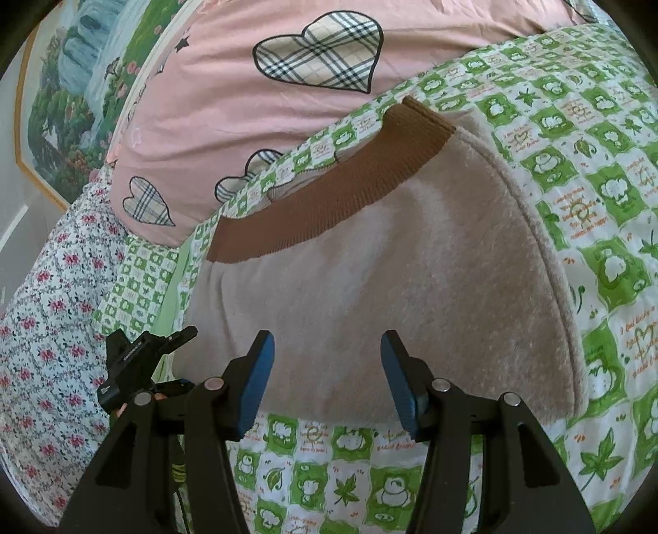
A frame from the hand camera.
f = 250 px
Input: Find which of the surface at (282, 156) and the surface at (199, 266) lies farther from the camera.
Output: the surface at (199, 266)
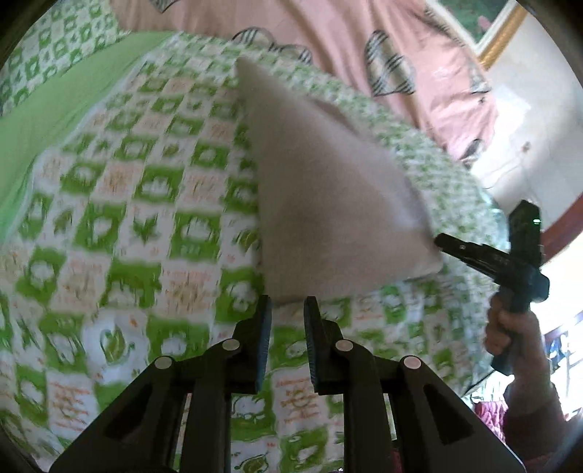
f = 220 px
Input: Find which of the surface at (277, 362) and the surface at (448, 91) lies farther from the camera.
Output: the surface at (448, 91)
